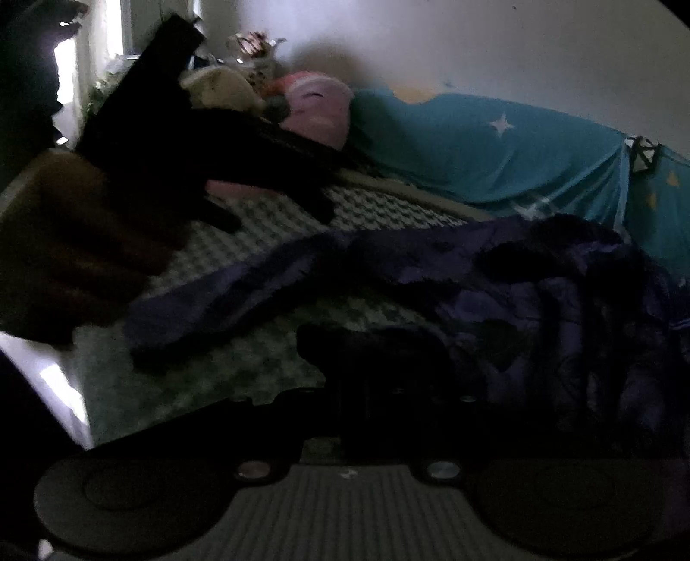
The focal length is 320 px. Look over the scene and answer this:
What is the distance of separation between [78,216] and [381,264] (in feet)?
0.745

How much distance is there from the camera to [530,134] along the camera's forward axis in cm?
34.1

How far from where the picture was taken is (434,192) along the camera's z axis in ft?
1.512

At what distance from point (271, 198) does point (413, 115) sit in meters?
0.271

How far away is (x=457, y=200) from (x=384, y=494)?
0.452 metres

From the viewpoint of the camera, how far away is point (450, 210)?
426 mm

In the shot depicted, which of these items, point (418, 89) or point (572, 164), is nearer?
point (572, 164)

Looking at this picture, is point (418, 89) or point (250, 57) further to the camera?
point (250, 57)

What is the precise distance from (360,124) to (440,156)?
0.606 ft

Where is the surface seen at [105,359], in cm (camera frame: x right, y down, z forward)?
(-23.8, 6.0, 24.7)

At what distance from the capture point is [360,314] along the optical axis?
28.2 cm

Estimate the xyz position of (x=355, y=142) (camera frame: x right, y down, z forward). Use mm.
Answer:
(16, -293, 559)

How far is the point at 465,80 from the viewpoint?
439 mm

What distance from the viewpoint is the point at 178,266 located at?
1.190 ft

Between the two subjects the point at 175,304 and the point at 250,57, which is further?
the point at 250,57

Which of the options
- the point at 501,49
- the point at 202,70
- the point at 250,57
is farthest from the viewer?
the point at 250,57

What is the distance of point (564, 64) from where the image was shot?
30.0cm

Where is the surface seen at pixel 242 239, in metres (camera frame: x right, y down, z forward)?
(-0.140, -0.078, 0.409)

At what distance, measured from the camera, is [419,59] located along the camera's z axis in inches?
18.80

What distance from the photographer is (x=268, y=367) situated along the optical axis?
0.783 ft

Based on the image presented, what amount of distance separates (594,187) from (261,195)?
0.467 meters

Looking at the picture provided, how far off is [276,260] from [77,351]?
0.256 metres

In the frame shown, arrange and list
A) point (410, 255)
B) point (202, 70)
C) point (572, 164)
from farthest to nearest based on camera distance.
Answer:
point (202, 70) → point (572, 164) → point (410, 255)
